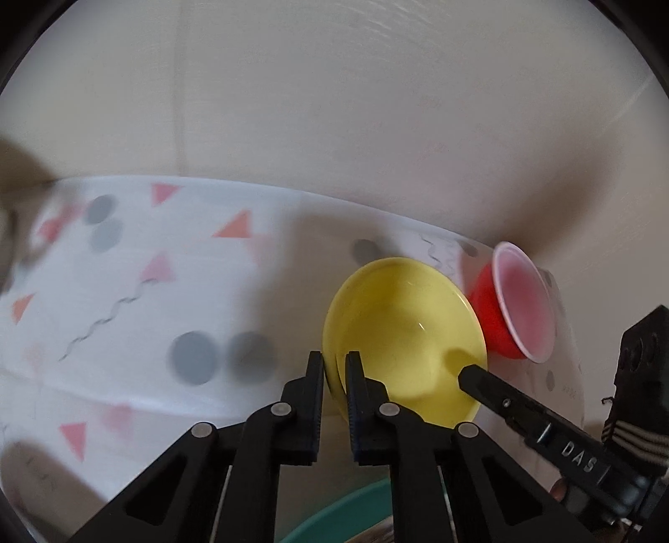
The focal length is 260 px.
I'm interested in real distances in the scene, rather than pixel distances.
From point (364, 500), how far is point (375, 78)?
0.885 feet

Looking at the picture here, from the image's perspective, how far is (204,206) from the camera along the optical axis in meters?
0.170

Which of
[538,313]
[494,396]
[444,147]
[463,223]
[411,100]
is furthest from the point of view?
[463,223]

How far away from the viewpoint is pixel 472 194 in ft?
0.794

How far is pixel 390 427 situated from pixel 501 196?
29.6cm

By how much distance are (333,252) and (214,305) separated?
94 millimetres

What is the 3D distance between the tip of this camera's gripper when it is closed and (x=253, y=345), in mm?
49

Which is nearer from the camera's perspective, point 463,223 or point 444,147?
point 444,147

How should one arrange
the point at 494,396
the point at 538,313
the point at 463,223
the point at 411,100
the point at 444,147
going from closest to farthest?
1. the point at 494,396
2. the point at 411,100
3. the point at 444,147
4. the point at 538,313
5. the point at 463,223

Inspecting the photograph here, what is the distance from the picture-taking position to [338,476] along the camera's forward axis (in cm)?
12.6

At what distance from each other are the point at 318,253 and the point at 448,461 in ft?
0.509

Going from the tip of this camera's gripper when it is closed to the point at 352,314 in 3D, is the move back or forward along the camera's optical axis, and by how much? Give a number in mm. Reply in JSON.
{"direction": "forward", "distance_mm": 28}

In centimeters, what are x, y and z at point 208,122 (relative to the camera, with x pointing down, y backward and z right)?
(-12.4, -14.1, -9.0)

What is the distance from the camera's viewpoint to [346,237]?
202mm

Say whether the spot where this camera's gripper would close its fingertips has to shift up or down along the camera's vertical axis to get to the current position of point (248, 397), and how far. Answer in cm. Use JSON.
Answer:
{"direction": "down", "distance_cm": 2.5}

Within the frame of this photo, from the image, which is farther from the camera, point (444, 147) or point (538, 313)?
point (538, 313)

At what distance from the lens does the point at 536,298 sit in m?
0.210

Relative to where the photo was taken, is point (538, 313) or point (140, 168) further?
point (538, 313)

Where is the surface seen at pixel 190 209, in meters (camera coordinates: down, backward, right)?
(-0.062, -0.165, -0.106)

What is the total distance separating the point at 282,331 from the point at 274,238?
0.223 ft

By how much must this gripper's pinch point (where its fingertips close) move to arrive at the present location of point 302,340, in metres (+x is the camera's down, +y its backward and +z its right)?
(-0.005, -0.025, -0.018)

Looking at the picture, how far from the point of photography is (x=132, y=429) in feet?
0.317

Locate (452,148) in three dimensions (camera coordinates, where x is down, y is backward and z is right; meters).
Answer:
(-0.128, -0.185, 0.107)

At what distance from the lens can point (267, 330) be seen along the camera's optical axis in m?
0.151

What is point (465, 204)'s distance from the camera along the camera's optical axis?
0.257 m

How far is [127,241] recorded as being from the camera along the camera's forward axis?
0.138m

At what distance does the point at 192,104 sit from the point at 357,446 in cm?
21.4
